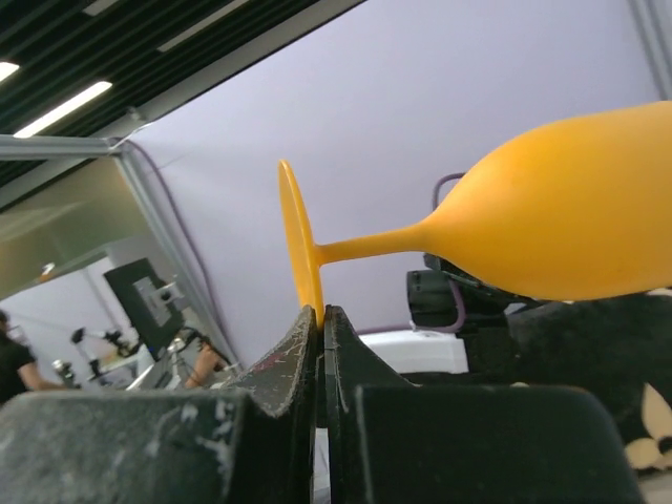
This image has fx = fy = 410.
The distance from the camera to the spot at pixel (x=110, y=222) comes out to 3.74 m.
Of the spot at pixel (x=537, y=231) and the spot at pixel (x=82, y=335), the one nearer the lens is the spot at pixel (x=537, y=231).
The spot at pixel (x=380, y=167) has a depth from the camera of 0.83 m.
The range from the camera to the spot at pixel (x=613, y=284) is 0.13 m.
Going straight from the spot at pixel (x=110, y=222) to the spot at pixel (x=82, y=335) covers 1.03 m.
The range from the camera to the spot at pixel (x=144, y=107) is 3.85 m.
